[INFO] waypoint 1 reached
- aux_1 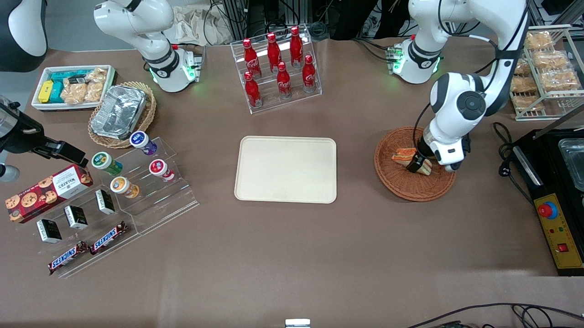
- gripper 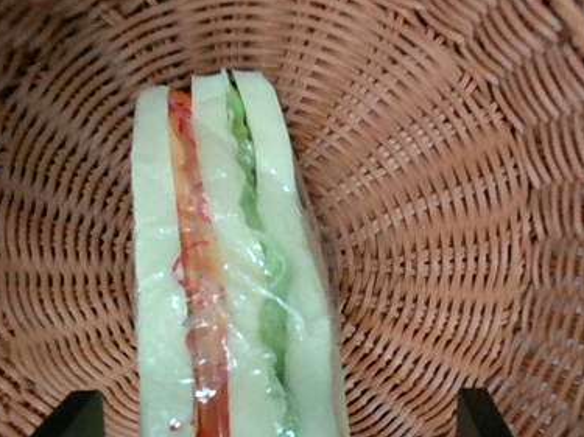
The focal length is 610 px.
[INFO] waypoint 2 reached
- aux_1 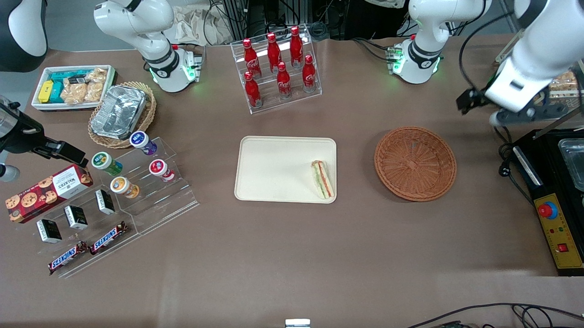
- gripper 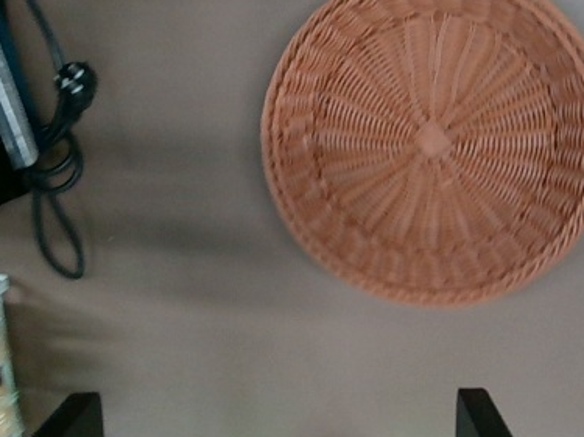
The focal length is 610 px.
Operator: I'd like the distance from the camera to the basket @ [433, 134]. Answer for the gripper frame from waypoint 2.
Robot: 0.535 m.
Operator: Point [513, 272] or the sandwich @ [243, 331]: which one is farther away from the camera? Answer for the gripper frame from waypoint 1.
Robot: Point [513, 272].
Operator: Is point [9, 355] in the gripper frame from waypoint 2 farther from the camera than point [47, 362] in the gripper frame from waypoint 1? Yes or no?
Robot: Yes.
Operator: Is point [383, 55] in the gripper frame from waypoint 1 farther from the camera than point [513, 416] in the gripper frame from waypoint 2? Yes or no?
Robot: No.
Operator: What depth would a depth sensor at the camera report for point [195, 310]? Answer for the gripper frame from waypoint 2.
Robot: 0.666 m.
